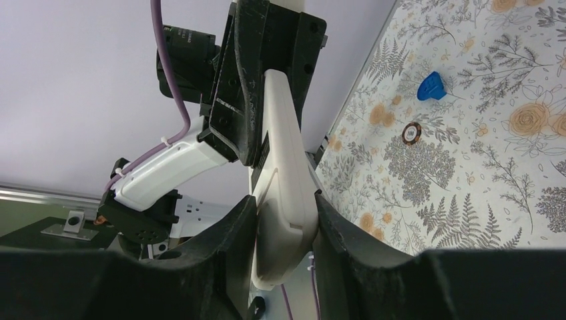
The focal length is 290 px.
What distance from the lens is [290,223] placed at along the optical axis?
108 millimetres

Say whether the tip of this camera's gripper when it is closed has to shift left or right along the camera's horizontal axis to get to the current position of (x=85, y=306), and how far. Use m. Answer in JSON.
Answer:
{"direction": "left", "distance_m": 0.020}

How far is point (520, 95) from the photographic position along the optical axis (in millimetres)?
345

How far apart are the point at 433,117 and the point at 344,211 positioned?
0.874 ft

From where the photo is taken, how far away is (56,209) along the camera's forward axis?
0.81 metres

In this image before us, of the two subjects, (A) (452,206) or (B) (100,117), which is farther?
(B) (100,117)

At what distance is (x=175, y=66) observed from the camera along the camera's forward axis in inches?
10.93

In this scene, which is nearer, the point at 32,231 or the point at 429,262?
the point at 429,262

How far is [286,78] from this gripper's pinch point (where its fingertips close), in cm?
8.8

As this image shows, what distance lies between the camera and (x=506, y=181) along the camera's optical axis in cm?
33.9

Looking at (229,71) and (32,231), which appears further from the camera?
(32,231)

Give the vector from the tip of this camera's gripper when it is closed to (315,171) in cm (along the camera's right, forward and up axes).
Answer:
(8.2, 63.9, -0.3)

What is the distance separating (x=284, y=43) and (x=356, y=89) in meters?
0.51

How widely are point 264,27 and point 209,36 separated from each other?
112 millimetres

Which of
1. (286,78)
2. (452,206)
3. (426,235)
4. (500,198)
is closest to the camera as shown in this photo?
(286,78)

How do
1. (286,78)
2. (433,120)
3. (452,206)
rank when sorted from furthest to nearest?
(433,120)
(452,206)
(286,78)

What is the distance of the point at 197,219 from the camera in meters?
0.50

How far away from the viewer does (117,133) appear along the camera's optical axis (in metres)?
0.72

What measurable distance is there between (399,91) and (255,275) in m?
0.51

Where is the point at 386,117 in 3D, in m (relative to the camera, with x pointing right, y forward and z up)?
(0.196, 0.560, 0.089)

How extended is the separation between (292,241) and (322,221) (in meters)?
0.01

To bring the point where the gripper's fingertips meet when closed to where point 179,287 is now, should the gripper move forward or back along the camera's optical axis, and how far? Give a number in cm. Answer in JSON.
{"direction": "back", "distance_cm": 10.3}

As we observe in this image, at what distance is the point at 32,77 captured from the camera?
0.61 meters

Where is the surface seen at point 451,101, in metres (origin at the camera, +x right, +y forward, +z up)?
(0.250, 0.432, 0.093)

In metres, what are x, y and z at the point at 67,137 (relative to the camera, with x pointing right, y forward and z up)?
(-0.534, 0.698, 0.064)

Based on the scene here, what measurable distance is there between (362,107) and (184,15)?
0.43 m

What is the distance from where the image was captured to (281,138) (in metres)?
0.14
